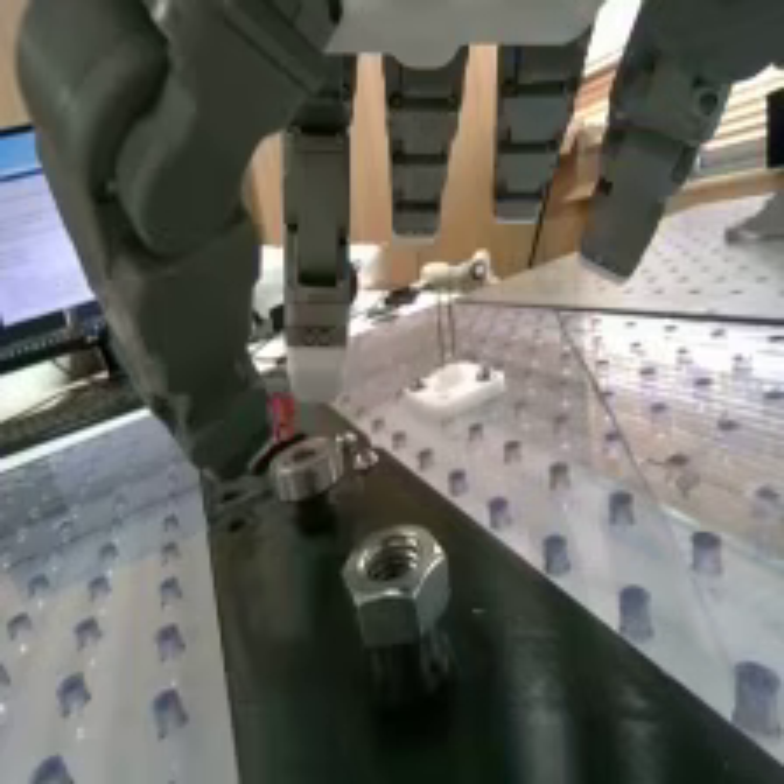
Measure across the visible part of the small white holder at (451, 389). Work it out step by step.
Real size ≈ 4.4 cm
Opposite edges: (411, 403), (500, 373)
Size in pixels = √((500 − 411)² + (403 − 373)²) = 94 px
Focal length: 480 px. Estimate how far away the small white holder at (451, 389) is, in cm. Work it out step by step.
Depth = focal length × real size ÷ size in pixels = 480 × 4.4 ÷ 94 = 22.5 cm
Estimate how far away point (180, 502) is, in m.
0.217
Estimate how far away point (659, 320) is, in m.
0.262
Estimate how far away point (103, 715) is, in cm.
11.7
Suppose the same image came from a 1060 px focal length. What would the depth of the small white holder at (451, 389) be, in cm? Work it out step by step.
Depth = focal length × real size ÷ size in pixels = 1060 × 4.4 ÷ 94 = 49.6 cm
